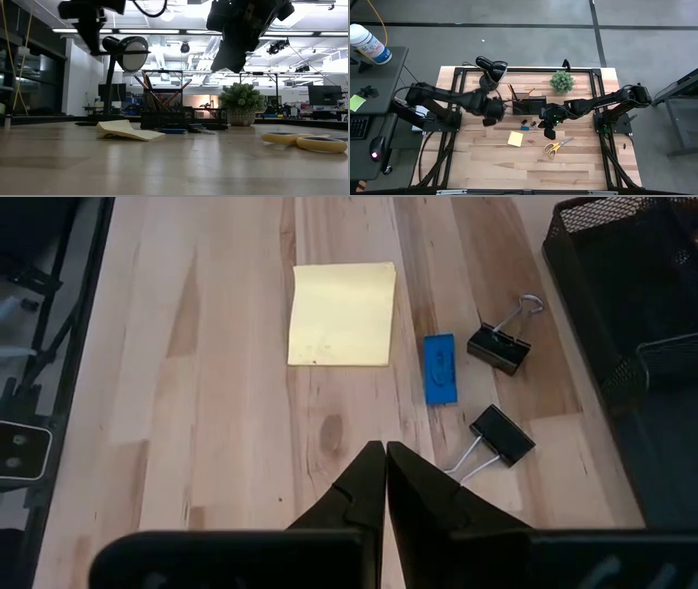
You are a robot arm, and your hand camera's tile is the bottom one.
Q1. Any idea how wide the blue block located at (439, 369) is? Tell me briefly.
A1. 1.9 centimetres wide.

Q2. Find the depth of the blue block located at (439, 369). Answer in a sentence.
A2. I'd say 22.8 centimetres.

